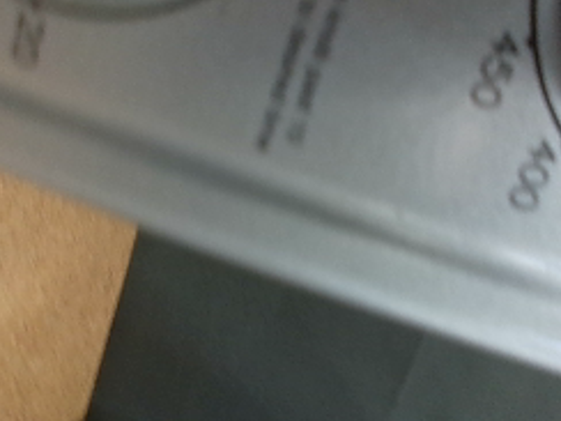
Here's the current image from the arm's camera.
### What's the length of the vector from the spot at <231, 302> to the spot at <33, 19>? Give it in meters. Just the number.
0.397

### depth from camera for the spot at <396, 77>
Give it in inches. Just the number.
2.4

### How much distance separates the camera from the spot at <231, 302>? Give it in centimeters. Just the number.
45.4

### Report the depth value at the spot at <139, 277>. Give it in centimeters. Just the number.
47.0

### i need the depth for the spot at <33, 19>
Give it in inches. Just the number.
2.6

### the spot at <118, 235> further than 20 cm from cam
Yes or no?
Yes

